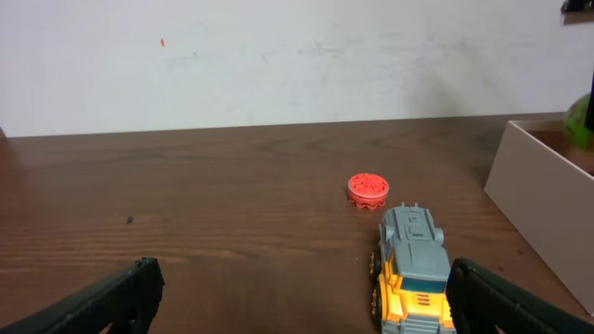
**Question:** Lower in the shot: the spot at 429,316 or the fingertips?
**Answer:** the spot at 429,316

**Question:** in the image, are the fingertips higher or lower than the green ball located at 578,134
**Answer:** lower

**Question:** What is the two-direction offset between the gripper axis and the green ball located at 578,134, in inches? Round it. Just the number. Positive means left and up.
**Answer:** (-11, -1)

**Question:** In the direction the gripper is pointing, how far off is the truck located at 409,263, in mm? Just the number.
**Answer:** 99

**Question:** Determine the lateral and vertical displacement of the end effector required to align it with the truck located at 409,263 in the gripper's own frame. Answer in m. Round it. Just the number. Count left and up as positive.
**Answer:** (-0.08, -0.09)

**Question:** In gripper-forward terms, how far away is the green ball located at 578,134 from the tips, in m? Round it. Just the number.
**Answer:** 0.20

